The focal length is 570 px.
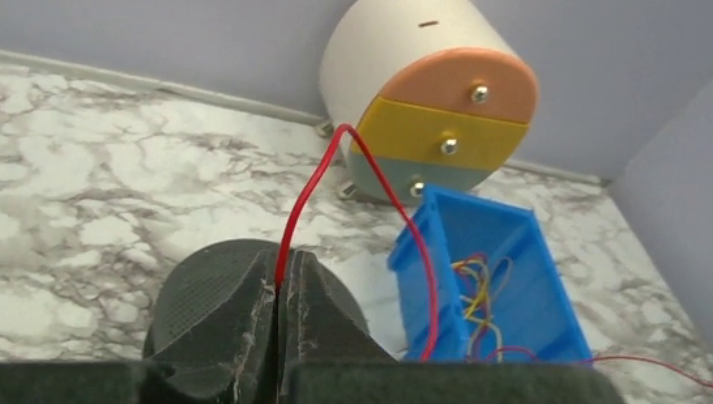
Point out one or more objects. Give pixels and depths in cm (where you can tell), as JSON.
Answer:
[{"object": "spool", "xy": [195, 280], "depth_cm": 49.6}, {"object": "cable", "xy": [311, 186]}]

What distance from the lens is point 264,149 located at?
29.82 inches

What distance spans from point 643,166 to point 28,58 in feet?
3.320

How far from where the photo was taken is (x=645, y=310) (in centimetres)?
85.8

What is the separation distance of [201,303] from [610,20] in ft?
2.309

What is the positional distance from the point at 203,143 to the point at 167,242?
0.174 m

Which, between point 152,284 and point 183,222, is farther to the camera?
point 183,222

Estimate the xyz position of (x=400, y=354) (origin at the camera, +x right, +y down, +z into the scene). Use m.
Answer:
(0.045, 0.165, 0.618)

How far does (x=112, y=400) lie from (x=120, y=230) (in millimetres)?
594

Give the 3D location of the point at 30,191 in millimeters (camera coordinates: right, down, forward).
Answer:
(-340, -11, 562)

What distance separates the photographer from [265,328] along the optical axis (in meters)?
0.093

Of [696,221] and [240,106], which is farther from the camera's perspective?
[696,221]

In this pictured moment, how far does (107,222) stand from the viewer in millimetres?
575

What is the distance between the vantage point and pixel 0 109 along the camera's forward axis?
0.618 m

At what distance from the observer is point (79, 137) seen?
63.8 cm

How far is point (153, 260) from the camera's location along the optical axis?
0.569 m

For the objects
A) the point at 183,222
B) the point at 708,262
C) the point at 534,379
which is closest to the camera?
the point at 534,379

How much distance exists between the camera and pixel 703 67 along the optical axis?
0.936 metres
